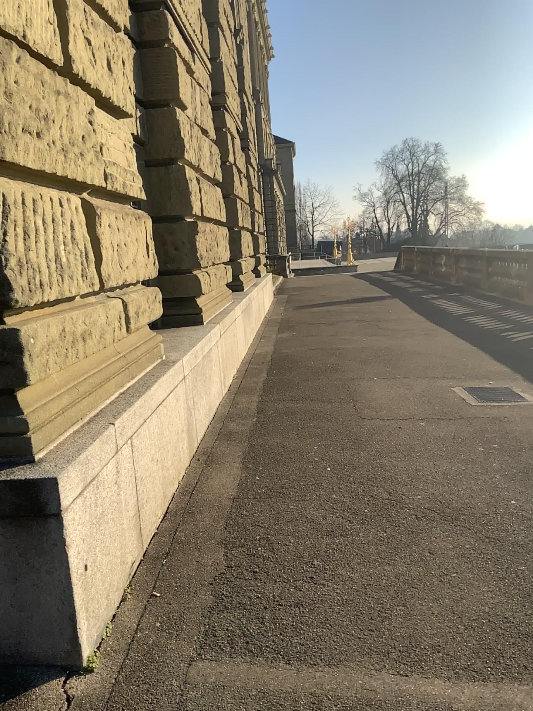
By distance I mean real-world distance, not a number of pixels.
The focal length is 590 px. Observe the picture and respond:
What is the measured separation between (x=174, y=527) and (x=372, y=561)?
105 cm

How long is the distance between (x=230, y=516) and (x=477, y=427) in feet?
7.34

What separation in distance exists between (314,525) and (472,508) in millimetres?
874

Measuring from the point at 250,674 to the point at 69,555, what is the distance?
75cm

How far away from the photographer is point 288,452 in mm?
4207

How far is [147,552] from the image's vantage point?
115 inches

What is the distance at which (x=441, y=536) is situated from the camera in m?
2.93

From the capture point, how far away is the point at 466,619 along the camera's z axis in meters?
2.31

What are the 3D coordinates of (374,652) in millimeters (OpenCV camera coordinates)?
(397, 1104, 2143)

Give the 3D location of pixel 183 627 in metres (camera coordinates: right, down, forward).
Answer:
(-0.32, 1.09, 2.31)

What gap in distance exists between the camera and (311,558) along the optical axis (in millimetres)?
2789

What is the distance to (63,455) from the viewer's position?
223cm

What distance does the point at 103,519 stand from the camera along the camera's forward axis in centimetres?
233

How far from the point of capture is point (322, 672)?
2.05 metres

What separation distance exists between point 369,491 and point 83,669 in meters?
1.91

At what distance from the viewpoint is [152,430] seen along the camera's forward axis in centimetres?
310

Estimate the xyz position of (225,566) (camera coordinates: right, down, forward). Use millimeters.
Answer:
(-188, 1016, 2746)
